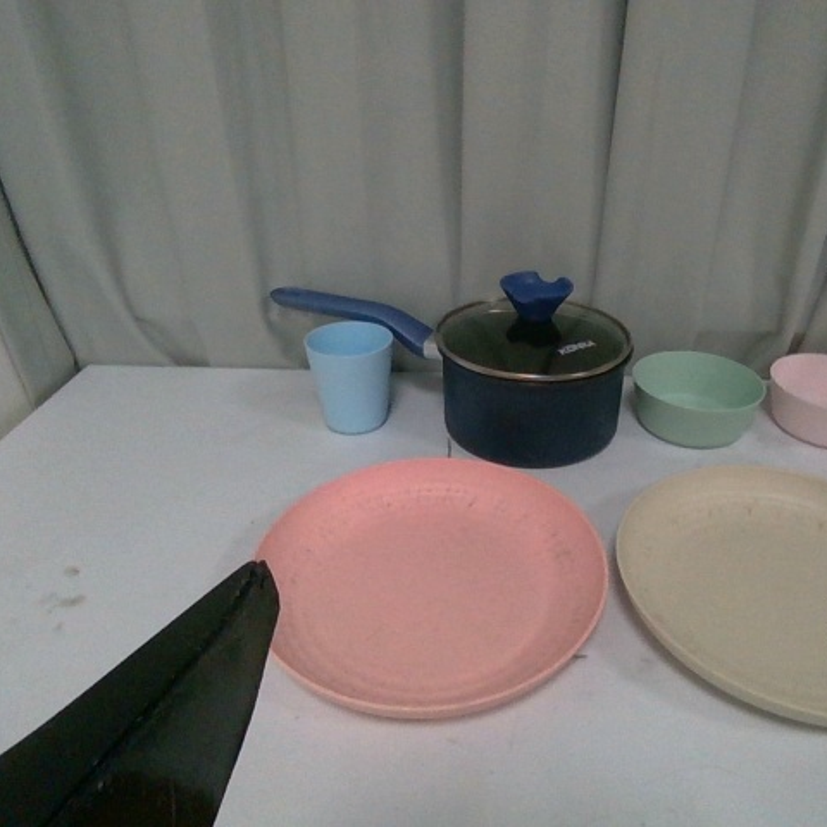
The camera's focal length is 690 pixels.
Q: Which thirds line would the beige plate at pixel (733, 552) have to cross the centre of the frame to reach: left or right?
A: left
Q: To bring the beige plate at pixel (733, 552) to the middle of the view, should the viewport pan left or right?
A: right
